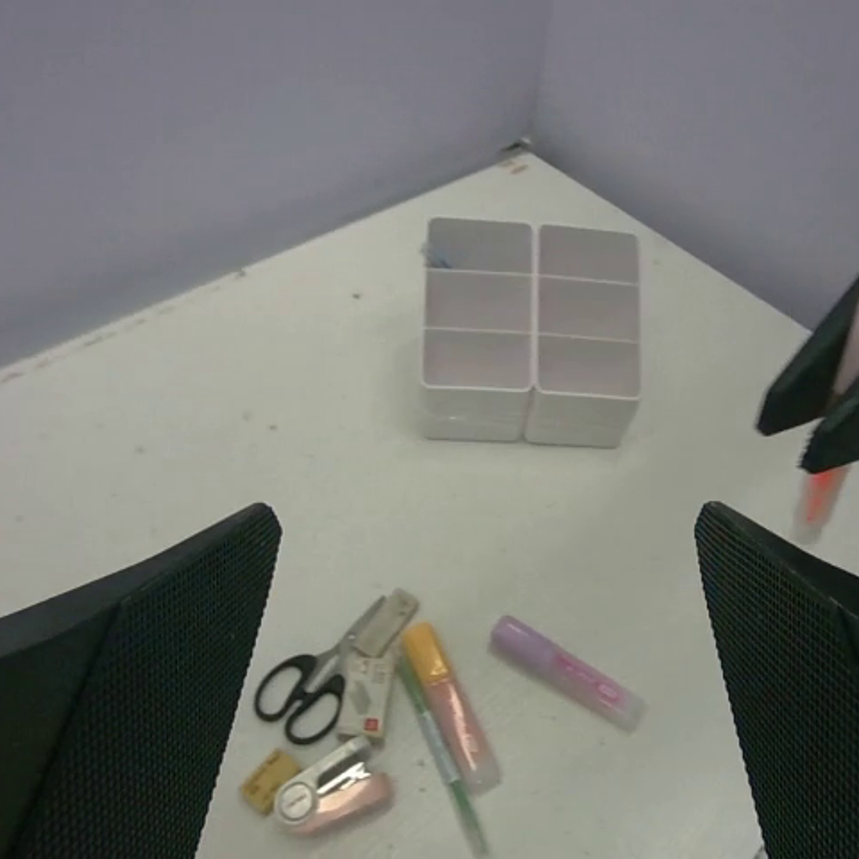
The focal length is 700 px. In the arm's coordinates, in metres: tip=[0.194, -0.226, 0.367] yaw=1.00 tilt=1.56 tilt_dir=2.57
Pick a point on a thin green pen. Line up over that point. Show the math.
Thin green pen: at (448, 777)
Where the gripper would land: below the picture
Offset right in the picture ≈ 0.006 m
Offset up in the picture ≈ 0.049 m
Picture right, in the arm's axes = (cos(yaw), sin(yaw)) = (cos(1.00), sin(1.00)) = (0.540, 0.841)
Picture up, in the arm's axes = (-sin(yaw), cos(yaw)) = (-0.841, 0.540)
Move = offset right * picture right + offset up * picture up = 0.006 * (0.540, 0.841) + 0.049 * (-0.841, 0.540) = (-0.038, 0.032) m
Target = tip + move = (0.194, -0.226) + (-0.038, 0.032) = (0.156, -0.194) m
Length of the move = sqrt((-0.038)^2 + 0.032^2) = 0.050 m
Lined up already (within 0.02 m)? 0.050 >= 0.02, so no
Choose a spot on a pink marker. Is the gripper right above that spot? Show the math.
Pink marker: at (448, 702)
Where the gripper would land: below the picture
Offset right in the picture ≈ 0.003 m
Offset up in the picture ≈ 0.095 m
Picture right, in the arm's axes = (cos(yaw), sin(yaw)) = (cos(1.00), sin(1.00)) = (0.540, 0.841)
Picture up, in the arm's axes = (-sin(yaw), cos(yaw)) = (-0.841, 0.540)
Move = offset right * picture right + offset up * picture up = 0.003 * (0.540, 0.841) + 0.095 * (-0.841, 0.540) = (-0.078, 0.054) m
Target = tip + move = (0.194, -0.226) + (-0.078, 0.054) = (0.116, -0.172) m
Length of the move = sqrt((-0.078)^2 + 0.054^2) = 0.095 m
Lined up (within 0.02 m)? 0.095 >= 0.02, so no
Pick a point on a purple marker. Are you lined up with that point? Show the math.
Purple marker: at (564, 666)
Where the gripper would land: below the picture
Offset right in the picture ≈ 0.085 m
Offset up in the picture ≈ 0.123 m
Picture right, in the arm's axes = (cos(yaw), sin(yaw)) = (cos(1.00), sin(1.00)) = (0.540, 0.841)
Picture up, in the arm's axes = (-sin(yaw), cos(yaw)) = (-0.841, 0.540)
Move = offset right * picture right + offset up * picture up = 0.085 * (0.540, 0.841) + 0.123 * (-0.841, 0.540) = (-0.058, 0.138) m
Target = tip + move = (0.194, -0.226) + (-0.058, 0.138) = (0.136, -0.088) m
Length of the move = sqrt((-0.058)^2 + 0.138^2) = 0.150 m
Lined up (within 0.02 m)? 0.150 >= 0.02, so no
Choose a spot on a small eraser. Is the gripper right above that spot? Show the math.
Small eraser: at (269, 781)
Where the gripper would land: below the picture
Offset right in the picture ≈ -0.104 m
Offset up in the picture ≈ 0.041 m
Picture right, in the arm's axes = (cos(yaw), sin(yaw)) = (cos(1.00), sin(1.00)) = (0.540, 0.841)
Picture up, in the arm's axes = (-sin(yaw), cos(yaw)) = (-0.841, 0.540)
Move = offset right * picture right + offset up * picture up = -0.104 * (0.540, 0.841) + 0.041 * (-0.841, 0.540) = (-0.091, -0.065) m
Target = tip + move = (0.194, -0.226) + (-0.091, -0.065) = (0.103, -0.291) m
Length of the move = sqrt((-0.091)^2 + (-0.065)^2) = 0.112 m
Lined up (within 0.02 m)? 0.112 >= 0.02, so no
